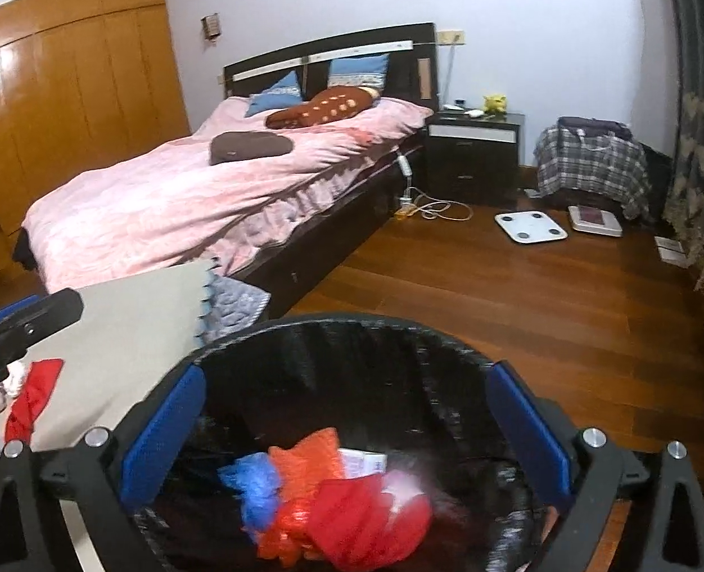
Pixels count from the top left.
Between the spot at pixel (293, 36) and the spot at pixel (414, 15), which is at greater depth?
spot at pixel (293, 36)
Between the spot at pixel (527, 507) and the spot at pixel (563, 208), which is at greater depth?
spot at pixel (563, 208)
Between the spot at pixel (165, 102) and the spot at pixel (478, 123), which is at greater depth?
spot at pixel (165, 102)
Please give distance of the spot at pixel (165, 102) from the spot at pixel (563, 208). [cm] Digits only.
370
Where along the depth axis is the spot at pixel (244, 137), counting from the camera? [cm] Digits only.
117
